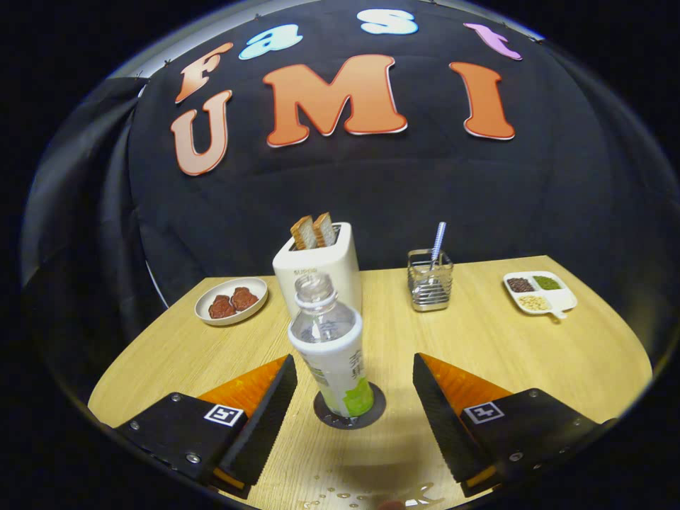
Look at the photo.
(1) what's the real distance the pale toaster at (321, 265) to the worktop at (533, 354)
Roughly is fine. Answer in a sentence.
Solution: Measured point to point, the pale toaster at (321, 265) and the worktop at (533, 354) are 14 inches apart.
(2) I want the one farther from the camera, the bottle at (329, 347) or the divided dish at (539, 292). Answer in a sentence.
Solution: Of the bottle at (329, 347) and the divided dish at (539, 292), the more distant from the viewpoint is the divided dish.
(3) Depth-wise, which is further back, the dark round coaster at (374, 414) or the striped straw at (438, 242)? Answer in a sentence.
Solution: Of the dark round coaster at (374, 414) and the striped straw at (438, 242), the one with the larger depth is the striped straw.
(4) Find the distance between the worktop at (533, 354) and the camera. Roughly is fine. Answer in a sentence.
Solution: Seen from the camera, the worktop at (533, 354) lies at a depth of 9 inches.
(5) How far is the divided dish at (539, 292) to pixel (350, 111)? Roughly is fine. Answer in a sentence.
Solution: The straight-line distance between the divided dish at (539, 292) and pixel (350, 111) is 24 inches.
